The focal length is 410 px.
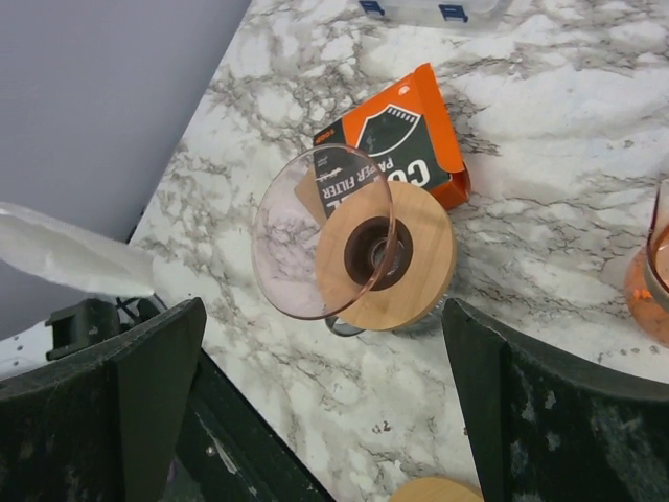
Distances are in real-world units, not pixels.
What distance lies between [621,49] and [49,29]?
2.385 ft

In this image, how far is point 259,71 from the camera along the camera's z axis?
25.74 inches

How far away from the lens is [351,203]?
0.343 meters

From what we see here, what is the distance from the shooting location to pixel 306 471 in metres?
0.435

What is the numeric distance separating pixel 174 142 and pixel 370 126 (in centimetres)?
51.5

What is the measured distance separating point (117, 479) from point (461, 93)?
0.450 metres

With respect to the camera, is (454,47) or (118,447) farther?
(454,47)

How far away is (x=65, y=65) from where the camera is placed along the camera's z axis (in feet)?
2.042

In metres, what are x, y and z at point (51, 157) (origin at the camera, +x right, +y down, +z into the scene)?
(-0.467, -0.158, 0.662)

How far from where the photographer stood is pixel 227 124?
666 mm

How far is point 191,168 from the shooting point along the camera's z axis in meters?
0.693

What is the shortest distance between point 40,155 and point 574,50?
752mm

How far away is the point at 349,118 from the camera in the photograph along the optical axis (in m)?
0.443

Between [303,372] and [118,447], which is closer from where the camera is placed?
[118,447]

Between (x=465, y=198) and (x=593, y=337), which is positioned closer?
(x=593, y=337)

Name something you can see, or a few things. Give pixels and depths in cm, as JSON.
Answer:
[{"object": "dripper", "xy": [355, 251], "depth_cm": 33.6}]

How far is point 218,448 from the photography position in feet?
1.654

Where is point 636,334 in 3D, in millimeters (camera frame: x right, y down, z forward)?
(224, 60, 304)
